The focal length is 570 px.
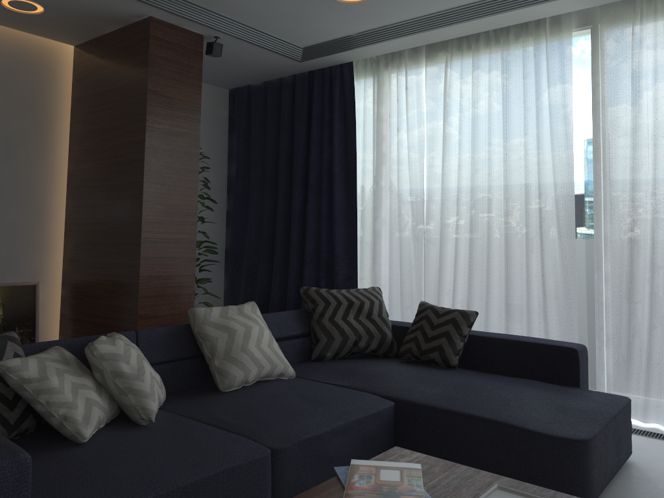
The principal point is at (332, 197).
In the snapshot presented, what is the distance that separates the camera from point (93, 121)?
4281 mm

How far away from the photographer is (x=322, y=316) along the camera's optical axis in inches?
140

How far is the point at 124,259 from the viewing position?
389 centimetres

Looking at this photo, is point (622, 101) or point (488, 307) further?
point (488, 307)

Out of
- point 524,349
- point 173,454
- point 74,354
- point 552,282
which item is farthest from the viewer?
point 552,282

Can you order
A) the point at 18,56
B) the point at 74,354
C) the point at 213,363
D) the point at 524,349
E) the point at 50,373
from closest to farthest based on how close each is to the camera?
the point at 50,373 → the point at 74,354 → the point at 213,363 → the point at 524,349 → the point at 18,56

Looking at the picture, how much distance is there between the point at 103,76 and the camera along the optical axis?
4235mm

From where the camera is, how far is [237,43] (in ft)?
14.5

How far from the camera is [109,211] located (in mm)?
4053

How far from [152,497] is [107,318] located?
100 inches

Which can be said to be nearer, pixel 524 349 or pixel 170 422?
pixel 170 422

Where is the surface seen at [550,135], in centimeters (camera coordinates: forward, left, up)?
(384, -146, 42)

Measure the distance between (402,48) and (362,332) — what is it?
2.24 metres

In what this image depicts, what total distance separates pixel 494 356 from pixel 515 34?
2250 mm

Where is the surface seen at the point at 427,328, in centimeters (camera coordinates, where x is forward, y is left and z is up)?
(345, -58, -79)

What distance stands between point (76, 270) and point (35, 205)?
0.61m

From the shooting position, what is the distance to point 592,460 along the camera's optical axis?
88.7 inches

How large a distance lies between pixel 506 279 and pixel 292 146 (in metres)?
2.31

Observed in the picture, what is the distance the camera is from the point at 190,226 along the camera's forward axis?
4.11 m

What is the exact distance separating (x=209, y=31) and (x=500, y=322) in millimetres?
2948

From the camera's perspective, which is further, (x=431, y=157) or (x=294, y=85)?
(x=294, y=85)

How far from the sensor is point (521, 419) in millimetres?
2428

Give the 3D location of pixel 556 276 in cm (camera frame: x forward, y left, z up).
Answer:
(378, -148, -52)
